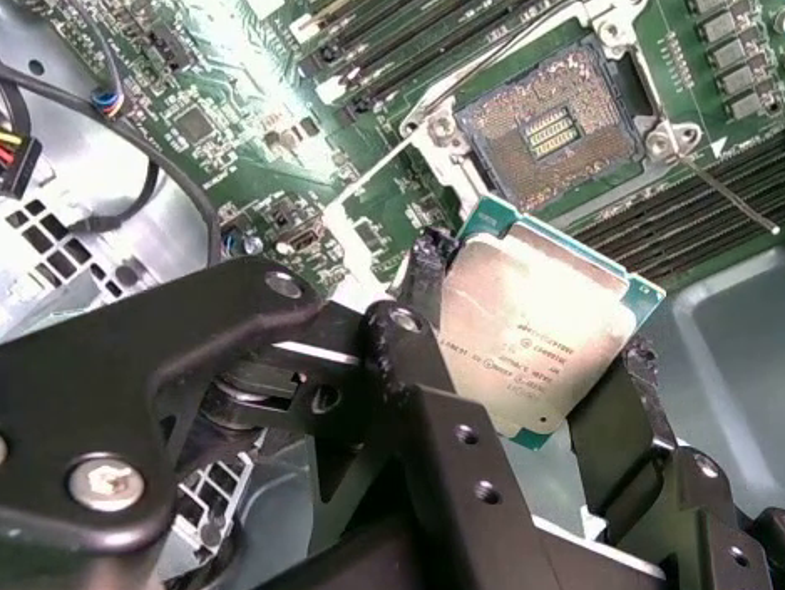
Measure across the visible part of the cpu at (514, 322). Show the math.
Actual span ≈ 4.2 cm
Edges: (442, 281), (602, 373)
Span in the image = sqrt((602 - 442)^2 + (373 - 281)^2) = 185 px
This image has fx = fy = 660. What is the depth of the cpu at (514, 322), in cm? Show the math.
Distance = focal length * actual span / span in the image = 660 * 4.2 / 185 = 15.0 cm
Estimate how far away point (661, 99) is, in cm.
25.2
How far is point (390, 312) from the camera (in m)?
0.115
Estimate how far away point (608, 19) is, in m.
0.234
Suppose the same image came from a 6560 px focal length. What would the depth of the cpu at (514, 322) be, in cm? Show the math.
Distance = focal length * actual span / span in the image = 6560 * 4.2 / 185 = 148.9 cm
